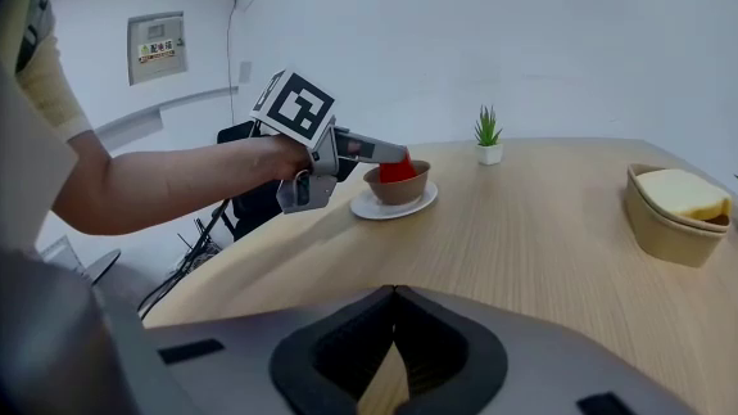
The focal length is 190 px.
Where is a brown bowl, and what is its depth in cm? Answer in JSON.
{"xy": [404, 192], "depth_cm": 29.8}
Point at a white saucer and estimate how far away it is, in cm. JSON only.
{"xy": [365, 206], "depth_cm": 33.3}
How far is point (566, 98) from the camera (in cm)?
52.4
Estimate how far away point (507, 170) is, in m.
0.380
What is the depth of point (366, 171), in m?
0.577
